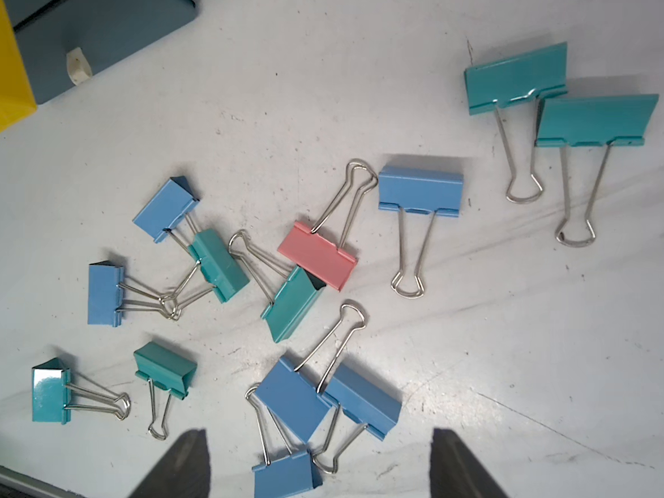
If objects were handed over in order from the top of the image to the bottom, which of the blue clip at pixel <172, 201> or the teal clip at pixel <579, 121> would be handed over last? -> The blue clip
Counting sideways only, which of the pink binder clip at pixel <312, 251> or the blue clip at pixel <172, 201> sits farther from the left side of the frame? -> The pink binder clip
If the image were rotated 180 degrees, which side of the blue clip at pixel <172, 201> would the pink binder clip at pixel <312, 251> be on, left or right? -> Left
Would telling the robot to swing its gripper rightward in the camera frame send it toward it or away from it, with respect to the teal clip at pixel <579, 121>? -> Toward it
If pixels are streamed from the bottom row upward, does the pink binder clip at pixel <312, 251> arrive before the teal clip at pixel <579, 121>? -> Yes
